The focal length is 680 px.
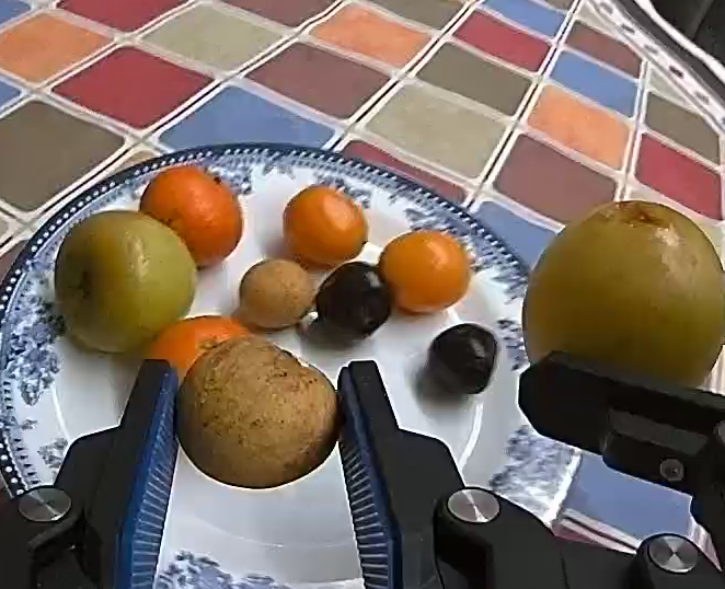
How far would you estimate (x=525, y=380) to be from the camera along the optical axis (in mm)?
134

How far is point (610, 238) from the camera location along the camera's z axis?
0.13 metres

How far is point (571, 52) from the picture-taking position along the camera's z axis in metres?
0.48

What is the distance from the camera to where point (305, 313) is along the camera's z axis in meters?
0.24

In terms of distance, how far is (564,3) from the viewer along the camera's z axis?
55.4cm

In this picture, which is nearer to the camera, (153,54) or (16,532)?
(16,532)

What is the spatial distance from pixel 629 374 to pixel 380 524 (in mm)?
62

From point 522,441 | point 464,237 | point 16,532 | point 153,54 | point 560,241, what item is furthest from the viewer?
point 153,54

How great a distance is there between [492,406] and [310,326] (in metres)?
0.07

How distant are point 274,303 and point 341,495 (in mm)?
71

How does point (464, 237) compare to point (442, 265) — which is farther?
point (464, 237)

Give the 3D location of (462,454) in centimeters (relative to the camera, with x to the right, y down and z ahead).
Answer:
(3.6, 5.6, 23.0)

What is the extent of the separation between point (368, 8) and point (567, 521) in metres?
0.37

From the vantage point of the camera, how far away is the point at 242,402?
4.06 inches

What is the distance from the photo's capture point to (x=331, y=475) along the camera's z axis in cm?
21.5

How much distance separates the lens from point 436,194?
303 mm

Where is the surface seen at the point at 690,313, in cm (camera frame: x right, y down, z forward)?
(6.6, 0.5, 12.5)
